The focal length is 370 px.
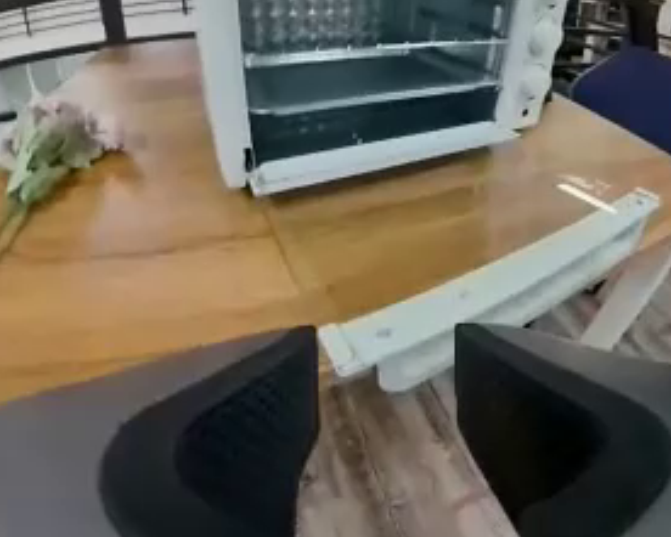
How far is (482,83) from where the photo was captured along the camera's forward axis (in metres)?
0.374

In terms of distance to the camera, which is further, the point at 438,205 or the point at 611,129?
the point at 611,129

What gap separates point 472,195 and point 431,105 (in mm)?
118

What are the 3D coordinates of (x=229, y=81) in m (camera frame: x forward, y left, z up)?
(0.263, 0.089, 0.143)

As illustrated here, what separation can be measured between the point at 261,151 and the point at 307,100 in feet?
0.213

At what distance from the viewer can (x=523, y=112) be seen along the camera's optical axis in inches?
16.00

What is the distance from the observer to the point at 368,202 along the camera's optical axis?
1.168 ft

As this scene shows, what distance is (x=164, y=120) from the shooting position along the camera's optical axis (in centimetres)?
49.1

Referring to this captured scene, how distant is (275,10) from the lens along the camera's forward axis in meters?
0.252

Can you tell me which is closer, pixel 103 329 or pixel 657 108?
pixel 103 329

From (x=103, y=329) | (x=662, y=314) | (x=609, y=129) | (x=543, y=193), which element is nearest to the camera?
(x=103, y=329)

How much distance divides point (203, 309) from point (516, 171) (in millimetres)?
361

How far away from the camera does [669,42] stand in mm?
1328

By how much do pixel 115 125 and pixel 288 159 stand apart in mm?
245

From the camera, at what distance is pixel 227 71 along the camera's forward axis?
0.257 meters

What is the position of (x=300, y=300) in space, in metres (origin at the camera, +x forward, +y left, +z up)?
(0.278, 0.026, -0.023)

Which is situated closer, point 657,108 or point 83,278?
point 83,278

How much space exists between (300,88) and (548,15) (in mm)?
304

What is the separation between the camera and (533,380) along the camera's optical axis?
0.232 ft

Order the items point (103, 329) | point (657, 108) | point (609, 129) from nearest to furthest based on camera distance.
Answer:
point (103, 329)
point (609, 129)
point (657, 108)

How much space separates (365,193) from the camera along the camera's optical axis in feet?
1.202

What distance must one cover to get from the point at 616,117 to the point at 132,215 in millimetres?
1167

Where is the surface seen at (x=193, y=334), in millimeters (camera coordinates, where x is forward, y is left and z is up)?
(257, 96, -47)
